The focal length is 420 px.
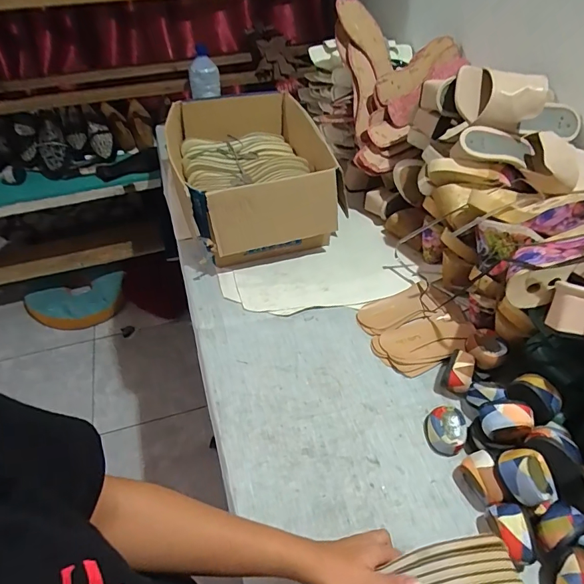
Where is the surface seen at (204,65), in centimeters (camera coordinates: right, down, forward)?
(-22.7, -58.7, 107.6)

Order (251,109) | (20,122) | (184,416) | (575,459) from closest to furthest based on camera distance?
(575,459) → (251,109) → (20,122) → (184,416)

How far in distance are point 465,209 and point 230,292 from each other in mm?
427

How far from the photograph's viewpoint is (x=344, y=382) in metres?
0.654

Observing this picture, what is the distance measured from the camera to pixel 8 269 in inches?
57.53

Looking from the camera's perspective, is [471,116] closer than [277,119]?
Yes

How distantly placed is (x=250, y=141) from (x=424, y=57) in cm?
40.2

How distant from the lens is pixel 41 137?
1139 mm

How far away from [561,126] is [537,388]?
1.415 ft

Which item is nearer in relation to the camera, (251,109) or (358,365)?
(358,365)

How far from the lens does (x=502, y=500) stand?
509 mm

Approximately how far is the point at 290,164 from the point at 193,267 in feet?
0.967

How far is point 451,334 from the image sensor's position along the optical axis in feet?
2.315

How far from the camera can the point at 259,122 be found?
937 mm

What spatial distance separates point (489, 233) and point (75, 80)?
1130mm

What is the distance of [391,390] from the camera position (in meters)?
0.645

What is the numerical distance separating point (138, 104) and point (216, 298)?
91.1 centimetres

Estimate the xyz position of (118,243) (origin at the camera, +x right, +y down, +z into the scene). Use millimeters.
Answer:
(-663, -187, 1590)

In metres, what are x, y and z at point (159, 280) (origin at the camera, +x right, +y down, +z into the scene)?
(-0.545, -0.048, 1.706)

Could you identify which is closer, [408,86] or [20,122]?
[408,86]

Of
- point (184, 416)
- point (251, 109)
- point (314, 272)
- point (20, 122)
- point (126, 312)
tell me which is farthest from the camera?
point (126, 312)

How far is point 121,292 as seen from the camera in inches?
69.52

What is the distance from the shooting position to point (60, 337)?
62.62 inches
